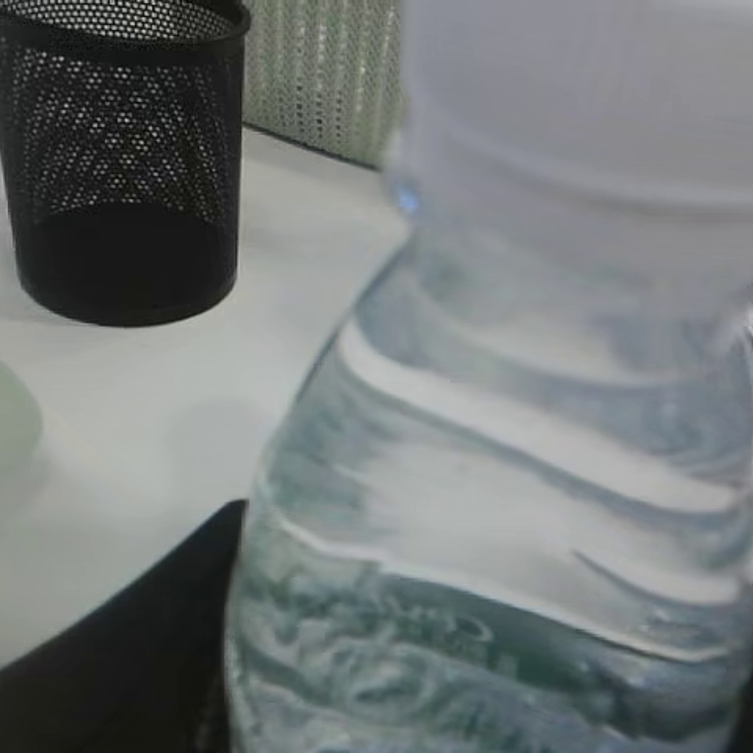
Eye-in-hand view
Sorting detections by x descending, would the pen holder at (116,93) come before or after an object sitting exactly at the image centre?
After.
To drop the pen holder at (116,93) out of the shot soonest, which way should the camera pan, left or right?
Right.
